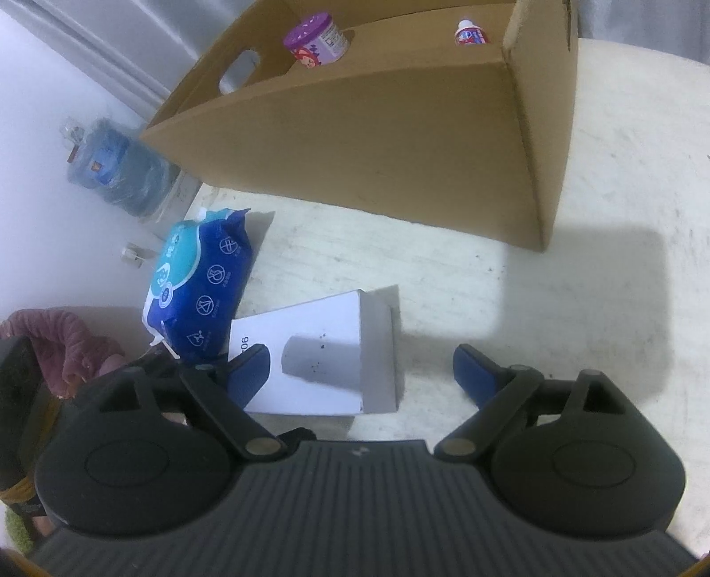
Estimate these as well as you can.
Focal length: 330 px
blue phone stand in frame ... Nope.
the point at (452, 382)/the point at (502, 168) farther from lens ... point at (452, 382)
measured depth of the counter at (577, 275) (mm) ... 150
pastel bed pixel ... No pastel bed in this image.
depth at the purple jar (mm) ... 320
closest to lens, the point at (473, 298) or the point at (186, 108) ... point at (473, 298)
